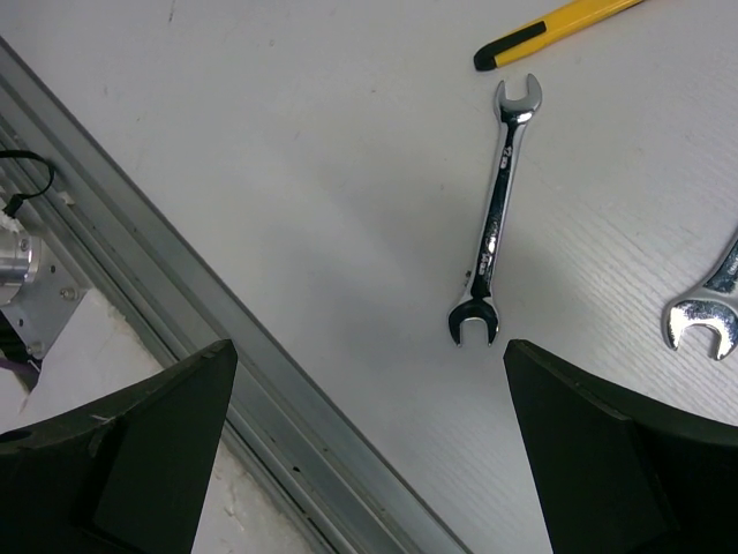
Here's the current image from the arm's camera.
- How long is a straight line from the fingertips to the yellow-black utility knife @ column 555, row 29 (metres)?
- 0.202 metres.
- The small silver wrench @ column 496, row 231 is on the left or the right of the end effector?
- Right.
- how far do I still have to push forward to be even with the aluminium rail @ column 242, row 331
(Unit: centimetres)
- 10.7 centimetres.
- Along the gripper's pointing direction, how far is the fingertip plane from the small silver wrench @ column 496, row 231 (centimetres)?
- 10.5 centimetres.
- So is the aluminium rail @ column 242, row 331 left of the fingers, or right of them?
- Left.
